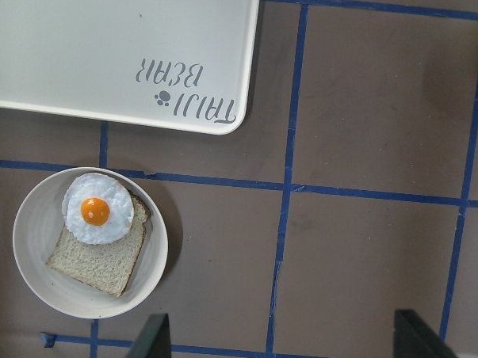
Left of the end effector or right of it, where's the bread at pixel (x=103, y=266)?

For the bread at pixel (x=103, y=266), it's left.

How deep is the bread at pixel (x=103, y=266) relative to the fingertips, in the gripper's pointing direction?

About 12in.

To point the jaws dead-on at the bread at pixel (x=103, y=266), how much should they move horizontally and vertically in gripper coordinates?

Shift 8in left and 3in down.

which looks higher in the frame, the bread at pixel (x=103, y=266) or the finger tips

In the frame, the bread at pixel (x=103, y=266) appears higher than the finger tips.

